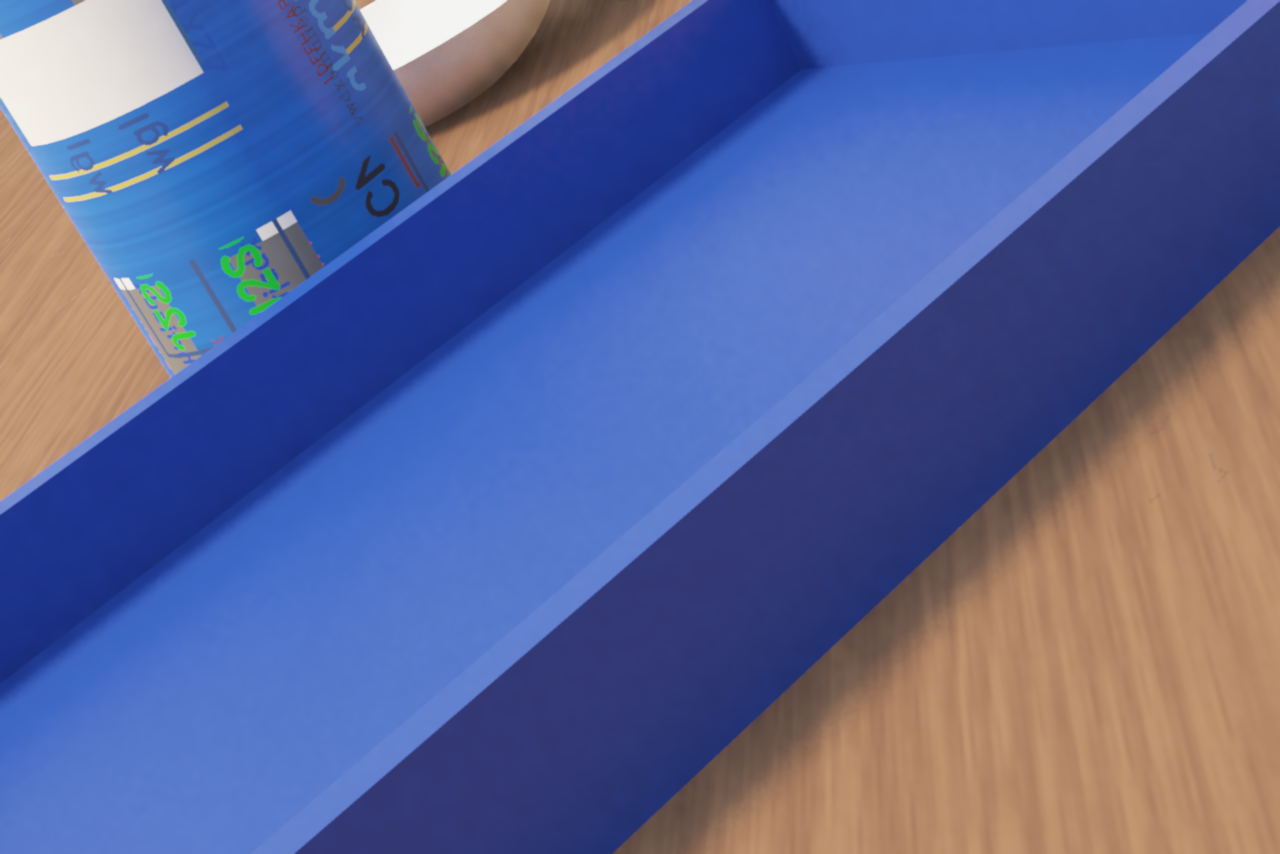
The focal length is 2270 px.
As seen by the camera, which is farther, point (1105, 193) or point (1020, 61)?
point (1020, 61)

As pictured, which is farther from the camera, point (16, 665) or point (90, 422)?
point (90, 422)

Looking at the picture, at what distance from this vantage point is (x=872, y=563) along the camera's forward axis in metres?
0.30

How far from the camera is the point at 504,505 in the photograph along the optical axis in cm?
37.9

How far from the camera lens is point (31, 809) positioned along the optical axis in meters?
0.36

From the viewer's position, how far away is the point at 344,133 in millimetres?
485

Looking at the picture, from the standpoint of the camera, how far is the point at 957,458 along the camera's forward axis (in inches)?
12.09

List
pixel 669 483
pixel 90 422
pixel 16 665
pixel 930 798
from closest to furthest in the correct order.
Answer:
pixel 930 798
pixel 669 483
pixel 16 665
pixel 90 422

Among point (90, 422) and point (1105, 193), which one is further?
point (90, 422)

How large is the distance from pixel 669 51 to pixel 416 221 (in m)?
0.07

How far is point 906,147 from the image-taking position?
17.18 inches

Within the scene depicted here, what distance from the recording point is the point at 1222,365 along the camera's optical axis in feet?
1.03

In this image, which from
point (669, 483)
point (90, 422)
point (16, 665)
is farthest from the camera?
point (90, 422)

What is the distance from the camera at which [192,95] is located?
18.44 inches

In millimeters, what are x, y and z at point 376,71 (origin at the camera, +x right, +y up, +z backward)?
(-58, 78, -498)

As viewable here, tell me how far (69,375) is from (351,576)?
234 mm

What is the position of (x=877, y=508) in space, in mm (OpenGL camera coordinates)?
(31, -11, -300)

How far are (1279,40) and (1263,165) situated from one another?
0.02 m

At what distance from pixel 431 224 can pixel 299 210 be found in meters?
0.04

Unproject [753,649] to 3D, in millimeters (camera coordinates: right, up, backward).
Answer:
(14, -28, -290)

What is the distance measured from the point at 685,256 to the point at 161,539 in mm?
114

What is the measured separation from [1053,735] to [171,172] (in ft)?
0.90

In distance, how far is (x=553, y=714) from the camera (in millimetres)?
273
